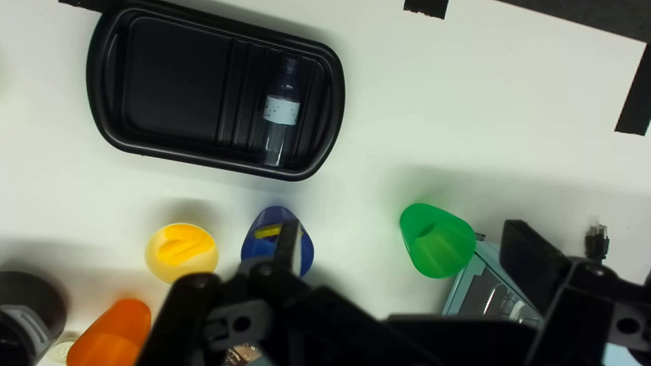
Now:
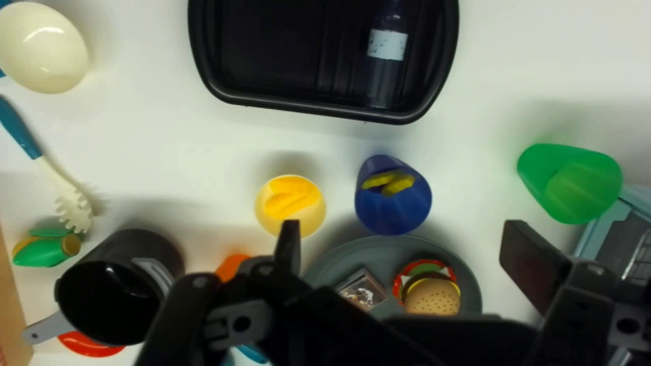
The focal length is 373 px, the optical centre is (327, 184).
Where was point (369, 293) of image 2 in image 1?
hidden
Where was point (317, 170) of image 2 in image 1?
[212, 218]
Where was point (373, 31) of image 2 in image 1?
[268, 98]
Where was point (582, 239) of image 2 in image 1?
[451, 294]
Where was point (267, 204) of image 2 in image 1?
[160, 249]
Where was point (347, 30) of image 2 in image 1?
[246, 93]
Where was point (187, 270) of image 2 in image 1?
[70, 316]
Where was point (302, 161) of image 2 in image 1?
[199, 210]
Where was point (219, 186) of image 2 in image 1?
[111, 229]
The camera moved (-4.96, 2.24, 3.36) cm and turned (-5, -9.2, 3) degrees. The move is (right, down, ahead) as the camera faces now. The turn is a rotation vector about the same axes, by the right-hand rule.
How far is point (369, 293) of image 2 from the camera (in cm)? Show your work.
In image 1: hidden, so can't triangulate
Depth ≈ 48.4 cm
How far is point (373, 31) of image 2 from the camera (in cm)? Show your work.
In image 1: (268, 98)
Lens distortion: small
Corrected for the turn = (268, 98) rotated by (5, 9.2, -3) degrees = (322, 66)
Shift in x = 322 - 373 = -51 px
Pixels from centre = 322 - 327 = -5 px
Depth = (focal length × move right - pixels from centre × move ahead) / shift = (373 × (-4.96) - (-5) × 3.36) / (-51) = (-1850.08 - (-16.8)) / (-51) = -1833.28 / (-51) = 35.9 cm
